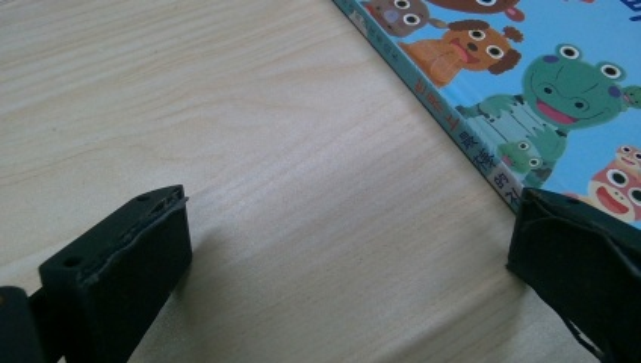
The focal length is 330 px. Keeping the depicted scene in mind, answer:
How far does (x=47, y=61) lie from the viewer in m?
0.136

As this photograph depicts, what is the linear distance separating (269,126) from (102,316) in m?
0.080

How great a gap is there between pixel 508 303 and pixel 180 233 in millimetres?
91

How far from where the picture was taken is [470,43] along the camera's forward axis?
127mm

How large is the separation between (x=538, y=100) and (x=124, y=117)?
15.1 cm

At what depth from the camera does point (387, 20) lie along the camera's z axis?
13.2cm

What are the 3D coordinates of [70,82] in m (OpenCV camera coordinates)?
(-0.101, -0.040, 0.131)

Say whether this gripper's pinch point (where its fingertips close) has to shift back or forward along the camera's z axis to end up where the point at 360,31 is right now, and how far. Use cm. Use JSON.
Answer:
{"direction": "forward", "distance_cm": 2.7}

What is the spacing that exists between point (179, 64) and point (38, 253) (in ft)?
0.273

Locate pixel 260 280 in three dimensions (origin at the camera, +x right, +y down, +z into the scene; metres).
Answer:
(-0.018, 0.029, 0.096)

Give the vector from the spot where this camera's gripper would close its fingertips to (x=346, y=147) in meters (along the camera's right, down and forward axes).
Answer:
(0.000, -0.019, 0.002)

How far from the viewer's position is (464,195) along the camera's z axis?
0.107 meters

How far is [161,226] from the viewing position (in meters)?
0.072

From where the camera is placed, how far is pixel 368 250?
0.100 m

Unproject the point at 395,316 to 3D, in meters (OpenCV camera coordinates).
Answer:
(0.021, 0.038, 0.092)

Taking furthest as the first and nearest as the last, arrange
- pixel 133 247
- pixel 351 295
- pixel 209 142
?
pixel 209 142 → pixel 351 295 → pixel 133 247

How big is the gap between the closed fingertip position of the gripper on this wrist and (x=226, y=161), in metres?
0.045

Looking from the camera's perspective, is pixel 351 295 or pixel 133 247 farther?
pixel 351 295

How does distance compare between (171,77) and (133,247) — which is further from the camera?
(171,77)

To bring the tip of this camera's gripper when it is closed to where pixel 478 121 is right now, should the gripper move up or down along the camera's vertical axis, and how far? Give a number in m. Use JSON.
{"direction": "up", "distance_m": 0.028}

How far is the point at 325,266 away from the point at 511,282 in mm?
54

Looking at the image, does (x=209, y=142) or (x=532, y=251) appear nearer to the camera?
(x=532, y=251)

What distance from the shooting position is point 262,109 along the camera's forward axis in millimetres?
123

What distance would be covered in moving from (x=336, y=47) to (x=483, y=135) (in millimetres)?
69

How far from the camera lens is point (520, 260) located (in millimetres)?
82

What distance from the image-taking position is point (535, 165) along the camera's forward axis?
4.05 inches

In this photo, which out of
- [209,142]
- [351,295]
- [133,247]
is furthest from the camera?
[209,142]
